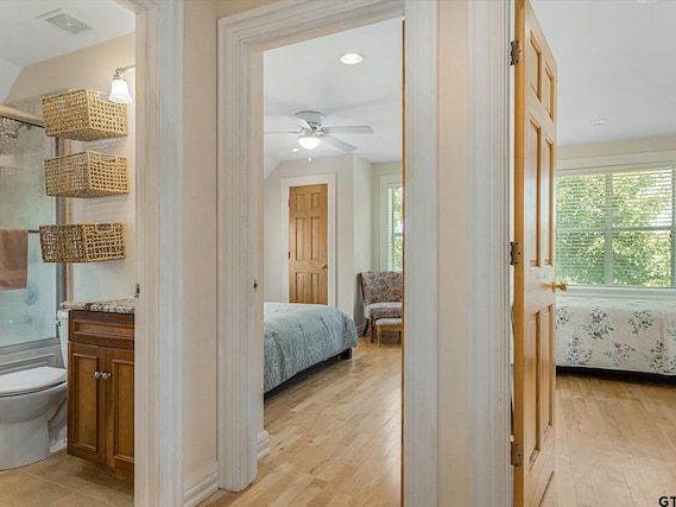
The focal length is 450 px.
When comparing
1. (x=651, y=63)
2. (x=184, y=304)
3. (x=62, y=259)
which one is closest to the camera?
(x=184, y=304)

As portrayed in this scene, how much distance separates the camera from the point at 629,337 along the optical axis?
390cm

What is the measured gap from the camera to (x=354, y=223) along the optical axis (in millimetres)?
5924

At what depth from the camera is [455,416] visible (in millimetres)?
1646

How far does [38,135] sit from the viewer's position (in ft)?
9.75

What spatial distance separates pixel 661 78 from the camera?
3.43m

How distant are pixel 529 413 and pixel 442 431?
38cm

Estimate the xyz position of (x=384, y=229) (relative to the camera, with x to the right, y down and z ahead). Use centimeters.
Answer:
(66, -34, 641)

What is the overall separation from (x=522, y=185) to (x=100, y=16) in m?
2.39

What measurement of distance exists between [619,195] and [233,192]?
16.0ft

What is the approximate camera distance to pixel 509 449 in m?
1.60

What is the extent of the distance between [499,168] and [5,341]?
3.10m

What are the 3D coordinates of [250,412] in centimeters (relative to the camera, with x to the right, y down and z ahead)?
(-43, 78, 217)

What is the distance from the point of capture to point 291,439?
2686mm

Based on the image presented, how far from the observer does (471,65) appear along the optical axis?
1.60 meters

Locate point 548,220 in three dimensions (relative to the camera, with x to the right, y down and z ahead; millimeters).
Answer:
(1016, -161, 2163)

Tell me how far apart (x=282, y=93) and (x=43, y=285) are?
2308mm

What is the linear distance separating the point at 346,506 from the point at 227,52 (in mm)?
2171

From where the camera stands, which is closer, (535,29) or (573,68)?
(535,29)

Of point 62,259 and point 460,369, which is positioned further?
point 62,259

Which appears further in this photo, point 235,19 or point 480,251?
point 235,19

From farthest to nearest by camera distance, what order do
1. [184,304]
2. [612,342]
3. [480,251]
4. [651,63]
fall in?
[612,342]
[651,63]
[184,304]
[480,251]

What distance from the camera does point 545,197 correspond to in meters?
2.11
